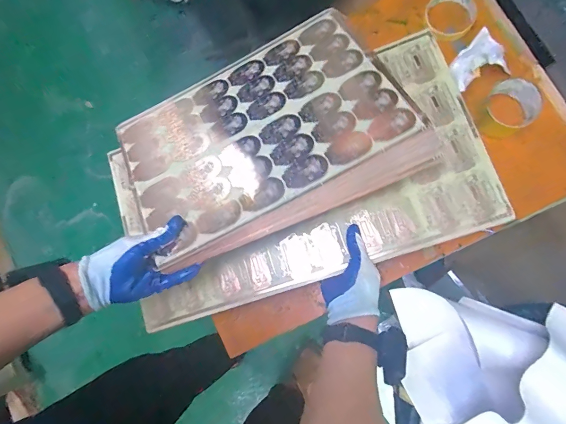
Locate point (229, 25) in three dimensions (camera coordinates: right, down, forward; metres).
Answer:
(-0.218, -0.764, 1.420)

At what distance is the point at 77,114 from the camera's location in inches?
56.77

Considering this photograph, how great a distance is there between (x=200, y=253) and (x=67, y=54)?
1.39 metres

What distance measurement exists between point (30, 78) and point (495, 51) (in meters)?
1.65

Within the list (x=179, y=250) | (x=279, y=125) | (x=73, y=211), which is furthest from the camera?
(x=73, y=211)

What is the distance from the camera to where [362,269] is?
50.6cm

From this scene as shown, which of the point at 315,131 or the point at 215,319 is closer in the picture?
the point at 315,131

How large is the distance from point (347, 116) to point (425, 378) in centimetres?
47.9

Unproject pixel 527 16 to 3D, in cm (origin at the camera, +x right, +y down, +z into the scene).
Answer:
(40.3, -32.3, 57.2)

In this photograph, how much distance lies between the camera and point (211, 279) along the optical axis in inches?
23.38

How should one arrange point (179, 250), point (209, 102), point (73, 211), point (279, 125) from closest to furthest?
point (179, 250), point (279, 125), point (209, 102), point (73, 211)

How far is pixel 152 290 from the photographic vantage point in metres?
0.50

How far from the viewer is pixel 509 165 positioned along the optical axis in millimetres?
575

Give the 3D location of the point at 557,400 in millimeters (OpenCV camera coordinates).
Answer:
(406, 278, 512)

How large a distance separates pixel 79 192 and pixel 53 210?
132mm

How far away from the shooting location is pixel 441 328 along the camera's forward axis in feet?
2.01

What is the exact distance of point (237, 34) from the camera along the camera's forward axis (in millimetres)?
1443

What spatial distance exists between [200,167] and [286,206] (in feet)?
0.53

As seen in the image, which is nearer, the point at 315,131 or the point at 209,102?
the point at 315,131

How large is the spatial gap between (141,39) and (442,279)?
57.64 inches

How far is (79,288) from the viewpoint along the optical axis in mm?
436

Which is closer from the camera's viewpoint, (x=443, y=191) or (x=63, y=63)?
(x=443, y=191)

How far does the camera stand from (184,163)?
56.8cm
